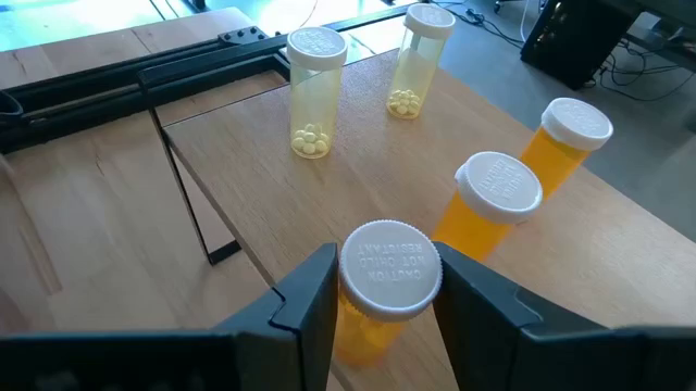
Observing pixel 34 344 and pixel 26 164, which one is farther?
pixel 26 164

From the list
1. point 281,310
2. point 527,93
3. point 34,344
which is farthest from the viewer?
point 527,93

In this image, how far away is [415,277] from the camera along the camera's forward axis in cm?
8.8

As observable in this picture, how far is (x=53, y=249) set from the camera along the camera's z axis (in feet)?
0.93

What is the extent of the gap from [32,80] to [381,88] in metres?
0.42

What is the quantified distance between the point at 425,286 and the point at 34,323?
0.30 m

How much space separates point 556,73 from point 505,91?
500 millimetres

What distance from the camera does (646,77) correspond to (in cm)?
247.7

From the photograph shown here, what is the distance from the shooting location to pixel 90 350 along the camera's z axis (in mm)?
34

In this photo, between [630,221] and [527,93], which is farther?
[527,93]

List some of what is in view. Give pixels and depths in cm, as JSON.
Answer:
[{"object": "orange bottle", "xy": [383, 287], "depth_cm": 8.6}]

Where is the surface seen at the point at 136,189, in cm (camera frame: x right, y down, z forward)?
(-20.7, -0.6, 33.2)

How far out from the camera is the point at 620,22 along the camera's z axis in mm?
1943

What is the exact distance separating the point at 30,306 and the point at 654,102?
3.06 m

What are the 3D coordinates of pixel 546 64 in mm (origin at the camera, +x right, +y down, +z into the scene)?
(1270, -868, 2313)

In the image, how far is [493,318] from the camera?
67 mm

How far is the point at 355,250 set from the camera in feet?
0.30

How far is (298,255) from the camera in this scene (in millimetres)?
154
